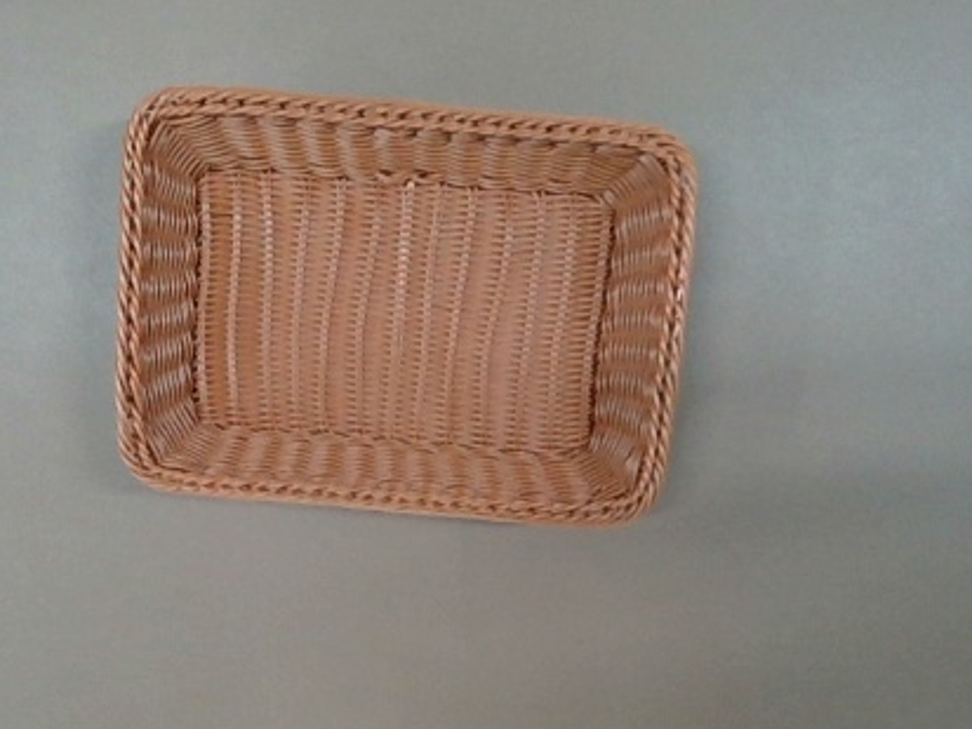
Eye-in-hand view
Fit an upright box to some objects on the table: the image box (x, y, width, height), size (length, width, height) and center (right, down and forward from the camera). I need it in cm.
brown wicker basket: [118, 89, 576, 435], [34.2, 24.6, 6.7], [-5.6, -3.3, 59.1] cm

